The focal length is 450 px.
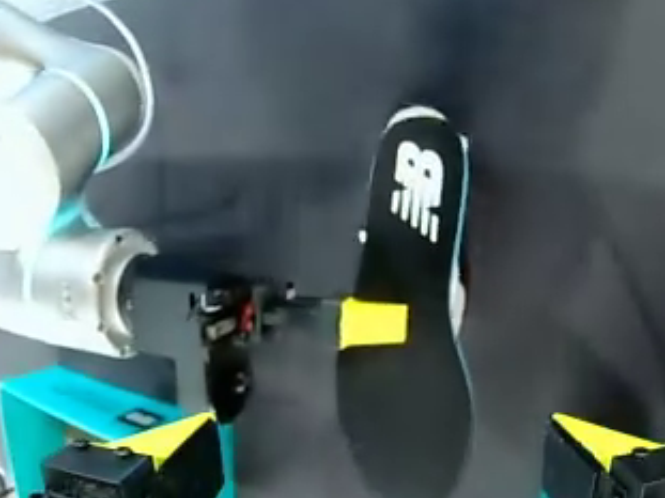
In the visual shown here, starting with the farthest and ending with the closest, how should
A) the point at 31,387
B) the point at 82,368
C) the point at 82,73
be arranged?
the point at 82,368, the point at 31,387, the point at 82,73

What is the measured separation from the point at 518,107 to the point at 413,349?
0.350 meters

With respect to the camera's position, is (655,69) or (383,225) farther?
(655,69)

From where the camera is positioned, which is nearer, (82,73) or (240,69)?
(82,73)

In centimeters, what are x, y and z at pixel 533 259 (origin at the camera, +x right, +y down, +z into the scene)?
(22.4, 1.2, 47.2)

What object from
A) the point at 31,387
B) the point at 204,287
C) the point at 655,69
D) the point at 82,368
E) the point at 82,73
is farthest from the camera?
the point at 82,368

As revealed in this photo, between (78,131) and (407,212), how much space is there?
0.823 ft

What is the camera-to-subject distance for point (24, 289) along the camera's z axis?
297mm

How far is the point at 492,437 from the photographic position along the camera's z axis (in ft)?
1.574

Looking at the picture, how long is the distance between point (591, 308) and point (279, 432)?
0.416 meters

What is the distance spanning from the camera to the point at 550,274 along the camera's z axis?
0.467 meters

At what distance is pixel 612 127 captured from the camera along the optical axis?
0.445m

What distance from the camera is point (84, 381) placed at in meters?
0.627

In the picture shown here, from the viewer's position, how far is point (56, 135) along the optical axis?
279 mm

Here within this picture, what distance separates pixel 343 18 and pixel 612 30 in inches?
13.79

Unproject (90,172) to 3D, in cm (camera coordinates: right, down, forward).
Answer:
(-19.6, -6.1, 32.4)

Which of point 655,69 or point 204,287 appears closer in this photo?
point 204,287

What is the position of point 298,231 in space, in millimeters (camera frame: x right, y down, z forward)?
(-42, -21, 548)

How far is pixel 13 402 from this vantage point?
0.566 metres

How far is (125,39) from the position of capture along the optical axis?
2.090ft

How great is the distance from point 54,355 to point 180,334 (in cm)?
58.8

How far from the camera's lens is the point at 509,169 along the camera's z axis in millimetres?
481

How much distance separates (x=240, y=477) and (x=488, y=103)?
0.588m
